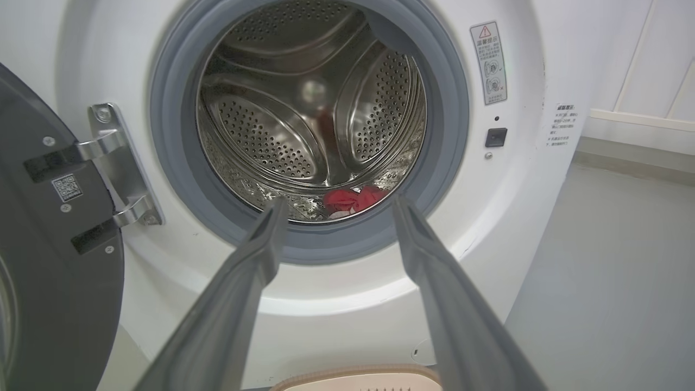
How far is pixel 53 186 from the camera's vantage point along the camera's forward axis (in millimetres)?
215

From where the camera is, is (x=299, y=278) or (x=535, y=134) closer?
(x=535, y=134)

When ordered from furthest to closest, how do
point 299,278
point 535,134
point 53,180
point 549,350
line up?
point 549,350, point 299,278, point 535,134, point 53,180

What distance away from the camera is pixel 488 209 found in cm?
35.5

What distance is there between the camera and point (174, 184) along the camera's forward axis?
0.995ft

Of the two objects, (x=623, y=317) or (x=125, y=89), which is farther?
(x=623, y=317)

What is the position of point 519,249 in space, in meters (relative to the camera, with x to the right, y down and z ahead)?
(0.252, 0.088, 0.382)

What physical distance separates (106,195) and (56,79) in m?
0.112

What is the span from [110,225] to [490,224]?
0.442 meters

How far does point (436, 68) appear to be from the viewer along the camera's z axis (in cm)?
27.0

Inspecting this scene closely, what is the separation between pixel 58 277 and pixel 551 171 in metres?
0.525

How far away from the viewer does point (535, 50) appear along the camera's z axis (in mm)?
256

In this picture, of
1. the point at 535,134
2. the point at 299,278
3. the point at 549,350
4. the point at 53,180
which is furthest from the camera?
the point at 549,350

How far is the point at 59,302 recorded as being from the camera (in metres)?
0.227

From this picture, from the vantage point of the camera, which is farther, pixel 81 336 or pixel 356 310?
pixel 356 310

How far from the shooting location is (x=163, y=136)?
0.908 ft

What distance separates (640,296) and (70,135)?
3.658ft

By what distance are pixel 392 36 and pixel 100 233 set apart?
1.173 ft

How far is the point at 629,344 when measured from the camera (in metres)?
0.535

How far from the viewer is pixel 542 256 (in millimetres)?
785

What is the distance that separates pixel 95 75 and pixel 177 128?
84mm

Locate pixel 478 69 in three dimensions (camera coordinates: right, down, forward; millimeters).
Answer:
(139, -124, 275)

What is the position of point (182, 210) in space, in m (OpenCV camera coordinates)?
(-0.196, 0.026, 0.322)
